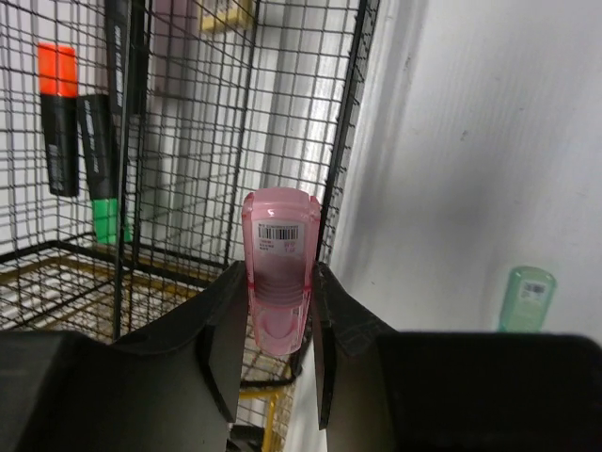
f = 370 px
Q: Which is the far one, the point at (307, 210) or the point at (134, 404)?
A) the point at (307, 210) B) the point at (134, 404)
A: A
Q: How far off is the point at (318, 300) from whoever took this picture?
A) 10.3 centimeters B) 21.8 centimeters C) 4.9 centimeters
A: A
Q: Estimate the distance from the camera to the point at (396, 179).
A) 26.4 centimeters B) 125.7 centimeters C) 57.6 centimeters D) 12.1 centimeters
A: A
Q: How far away from the viewer does the point at (276, 56) sit?
A) 26.3 centimeters B) 37.1 centimeters
A: A
Q: From the camera, how far is the point at (451, 78)?
A) 15.2 centimeters B) 24.1 centimeters
A: B
